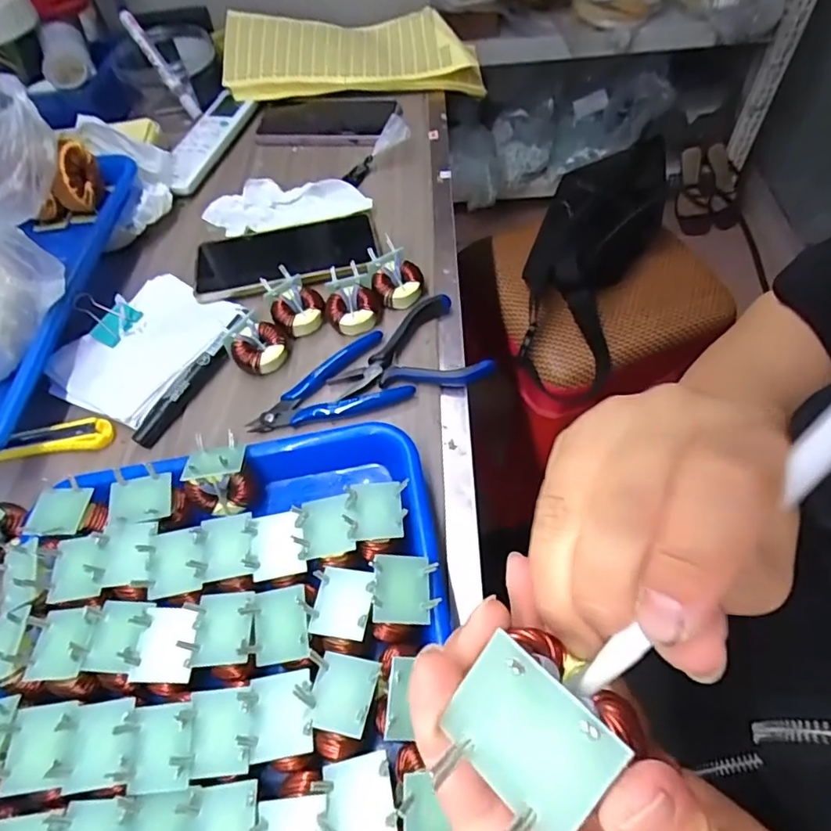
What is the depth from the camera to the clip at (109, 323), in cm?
44.6
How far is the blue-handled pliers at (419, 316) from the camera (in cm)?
41.6
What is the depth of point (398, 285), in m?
0.439
